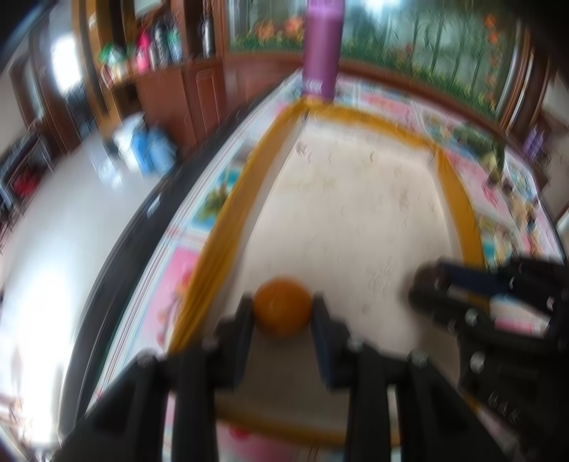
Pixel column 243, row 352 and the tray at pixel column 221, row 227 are 6.6 cm apart.
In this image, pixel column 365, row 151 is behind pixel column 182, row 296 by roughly 9.1 cm.
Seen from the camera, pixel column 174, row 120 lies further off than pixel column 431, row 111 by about 79.6 cm.
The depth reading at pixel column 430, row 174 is 21.7 cm.
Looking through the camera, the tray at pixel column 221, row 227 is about 11.6 cm away.
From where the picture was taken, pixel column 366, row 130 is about 22.5 cm away.
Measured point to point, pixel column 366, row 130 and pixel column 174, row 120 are 139.2 cm apart.
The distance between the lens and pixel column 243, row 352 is 8.2 cm.
